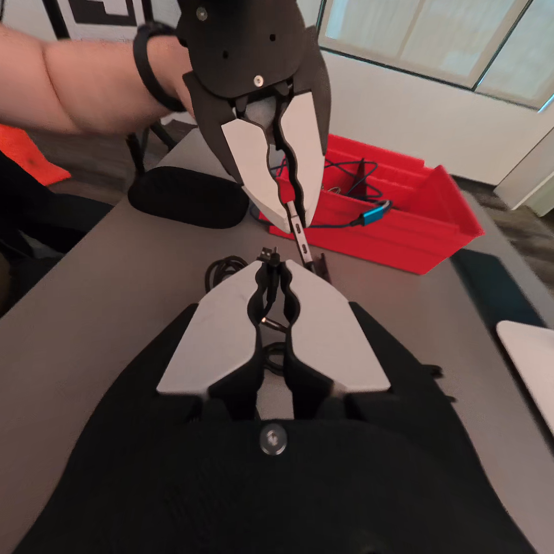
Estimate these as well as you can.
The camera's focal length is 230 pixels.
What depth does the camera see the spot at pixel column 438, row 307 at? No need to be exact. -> 35 centimeters.
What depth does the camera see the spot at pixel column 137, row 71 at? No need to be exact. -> 23 centimeters.
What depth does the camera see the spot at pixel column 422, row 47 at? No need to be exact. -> 204 centimeters.
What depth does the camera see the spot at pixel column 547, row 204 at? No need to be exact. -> 251 centimeters.
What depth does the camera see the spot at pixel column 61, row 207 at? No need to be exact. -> 48 centimeters.
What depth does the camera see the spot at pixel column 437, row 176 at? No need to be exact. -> 42 centimeters.
